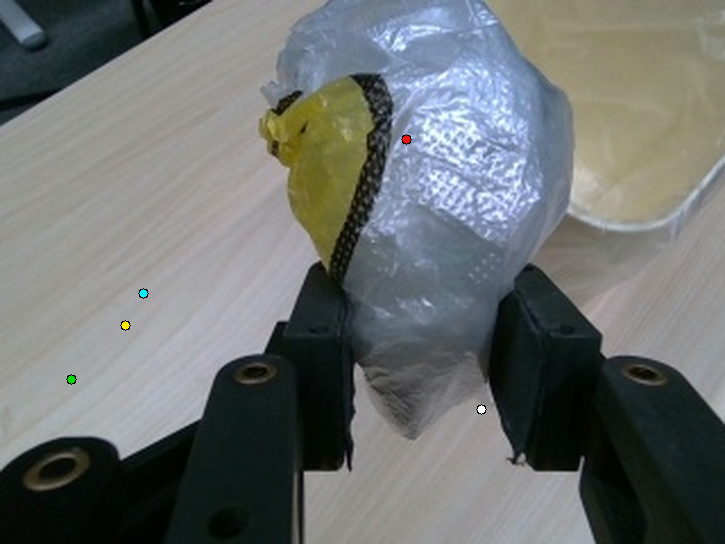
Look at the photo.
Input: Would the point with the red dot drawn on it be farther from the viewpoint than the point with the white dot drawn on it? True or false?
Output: False
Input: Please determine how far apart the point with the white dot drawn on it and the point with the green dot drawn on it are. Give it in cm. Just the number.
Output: 23.5
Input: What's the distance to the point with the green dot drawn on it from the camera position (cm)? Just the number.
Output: 28.7
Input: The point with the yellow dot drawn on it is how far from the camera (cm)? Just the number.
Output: 30.2
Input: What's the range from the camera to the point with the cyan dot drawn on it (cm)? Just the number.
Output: 31.2
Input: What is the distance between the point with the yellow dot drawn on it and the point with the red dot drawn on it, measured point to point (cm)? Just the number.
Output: 27.3
